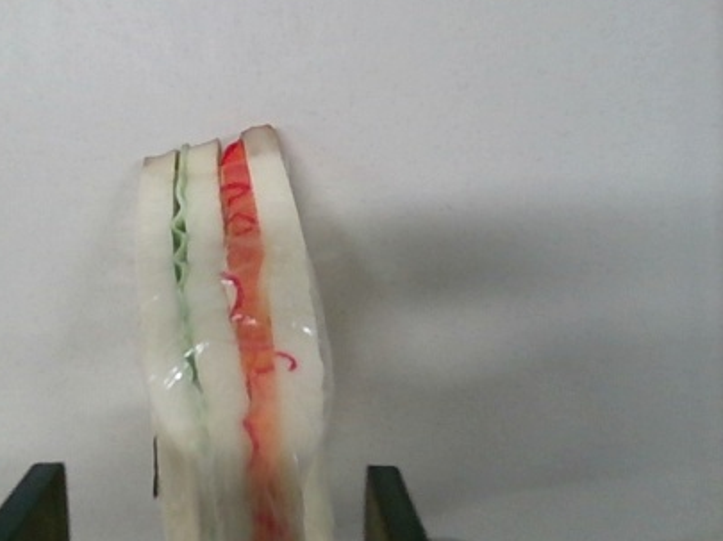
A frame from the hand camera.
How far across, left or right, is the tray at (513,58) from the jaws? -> Right by 94 millimeters.
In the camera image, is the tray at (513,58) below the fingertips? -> No.
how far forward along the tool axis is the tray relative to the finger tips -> 86 millimeters.
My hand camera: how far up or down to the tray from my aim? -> Up by 110 millimeters.
